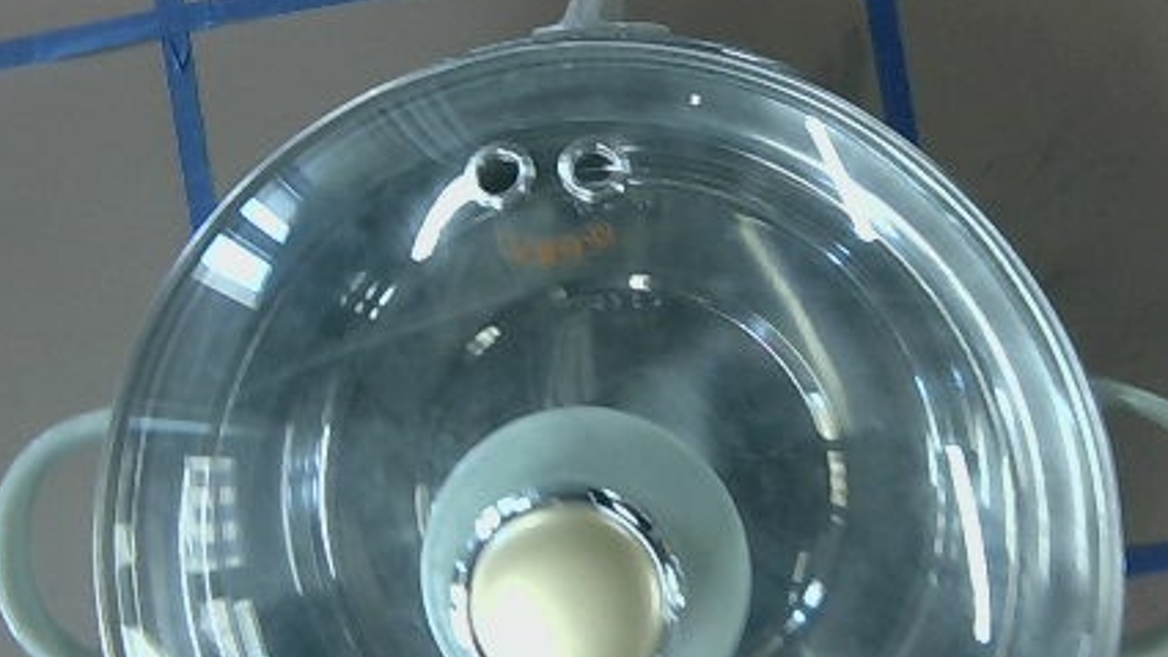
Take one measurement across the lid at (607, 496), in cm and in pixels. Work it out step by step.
True span: about 23.8 cm
Endpoints: (108, 496), (1114, 496)
Apparent span = 1114 - 108 = 1006 px
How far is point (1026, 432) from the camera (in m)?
0.309
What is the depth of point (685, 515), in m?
0.258
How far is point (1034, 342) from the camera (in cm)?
29.7
